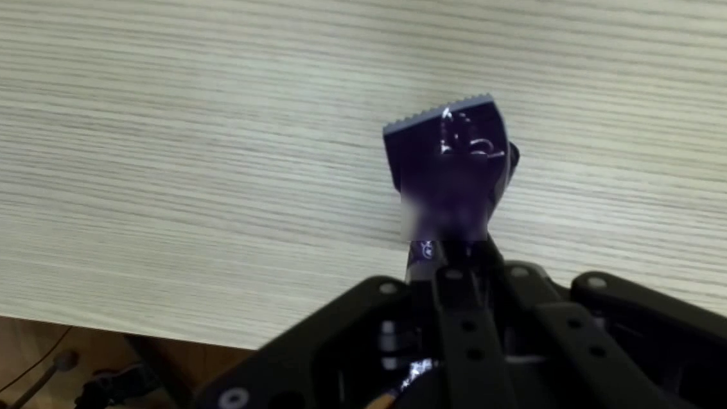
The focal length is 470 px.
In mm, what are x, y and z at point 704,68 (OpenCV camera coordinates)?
(147, -59, 199)

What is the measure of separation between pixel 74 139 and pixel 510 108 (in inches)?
8.74

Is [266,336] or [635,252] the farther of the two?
[266,336]

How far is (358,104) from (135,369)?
1.533 m

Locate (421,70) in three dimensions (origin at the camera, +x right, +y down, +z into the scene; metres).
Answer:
(0.026, -0.061, 0.212)

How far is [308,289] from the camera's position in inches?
11.27

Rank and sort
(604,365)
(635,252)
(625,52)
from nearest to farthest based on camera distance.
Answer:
(604,365)
(625,52)
(635,252)

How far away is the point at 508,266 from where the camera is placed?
0.430 feet

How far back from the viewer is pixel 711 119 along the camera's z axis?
21.0 centimetres

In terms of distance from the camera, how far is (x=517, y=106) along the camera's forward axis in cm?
21.6

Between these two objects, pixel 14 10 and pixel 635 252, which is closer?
pixel 14 10

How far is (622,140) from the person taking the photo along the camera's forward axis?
219 millimetres

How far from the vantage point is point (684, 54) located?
0.647 ft

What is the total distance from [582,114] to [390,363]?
0.521 ft

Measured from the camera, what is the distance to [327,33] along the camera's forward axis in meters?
0.208

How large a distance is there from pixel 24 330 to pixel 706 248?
182.1 cm

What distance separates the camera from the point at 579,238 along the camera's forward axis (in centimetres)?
24.9

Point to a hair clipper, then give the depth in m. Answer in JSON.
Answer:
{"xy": [447, 135], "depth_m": 0.138}
